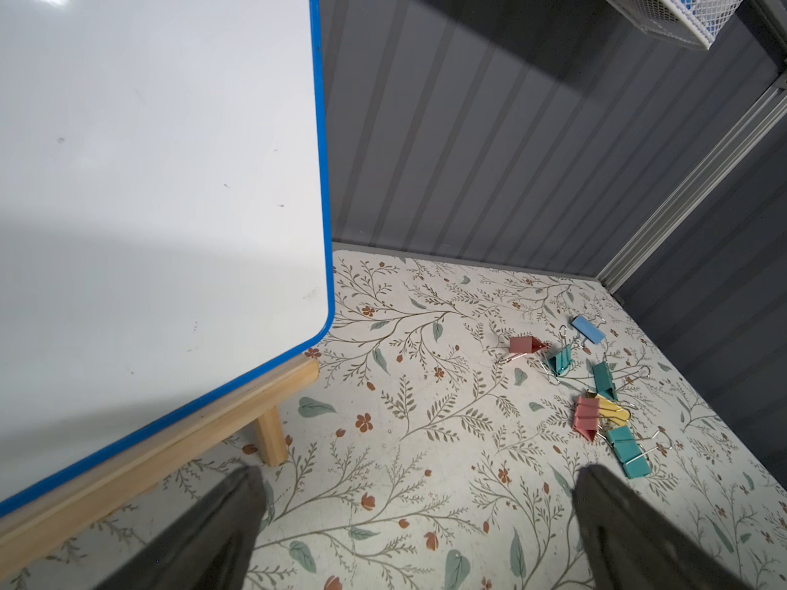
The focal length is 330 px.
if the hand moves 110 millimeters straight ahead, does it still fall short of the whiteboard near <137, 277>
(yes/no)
No.
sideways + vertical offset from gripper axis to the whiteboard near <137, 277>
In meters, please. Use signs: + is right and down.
(-0.117, -0.031)
